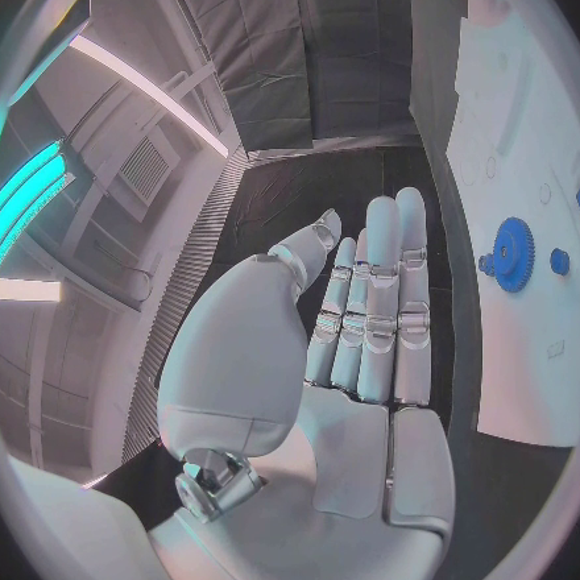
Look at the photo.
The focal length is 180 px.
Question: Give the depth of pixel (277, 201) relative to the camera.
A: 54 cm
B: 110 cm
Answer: B: 110 cm

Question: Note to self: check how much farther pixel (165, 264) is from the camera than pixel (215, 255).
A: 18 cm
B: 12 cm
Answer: A: 18 cm

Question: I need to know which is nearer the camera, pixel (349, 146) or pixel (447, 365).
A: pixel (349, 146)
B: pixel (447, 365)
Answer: B: pixel (447, 365)

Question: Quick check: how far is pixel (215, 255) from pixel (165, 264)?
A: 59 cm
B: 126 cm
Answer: A: 59 cm

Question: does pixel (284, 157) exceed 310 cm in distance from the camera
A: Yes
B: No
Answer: B: No

